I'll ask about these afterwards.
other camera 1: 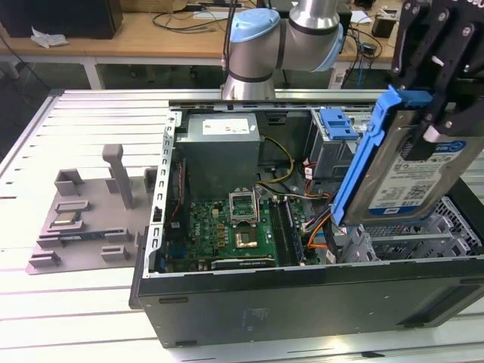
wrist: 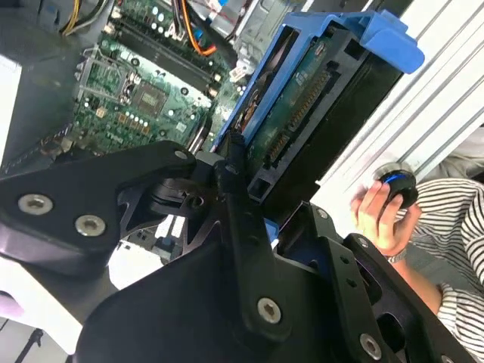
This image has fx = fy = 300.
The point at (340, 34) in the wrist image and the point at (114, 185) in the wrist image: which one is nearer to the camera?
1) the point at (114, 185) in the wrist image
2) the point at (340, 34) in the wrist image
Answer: 1)
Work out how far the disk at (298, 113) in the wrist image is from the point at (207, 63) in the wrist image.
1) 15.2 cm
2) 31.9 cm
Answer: 2)
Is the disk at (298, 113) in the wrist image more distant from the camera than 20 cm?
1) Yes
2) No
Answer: 2)
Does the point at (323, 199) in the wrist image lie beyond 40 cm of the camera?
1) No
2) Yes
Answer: 2)
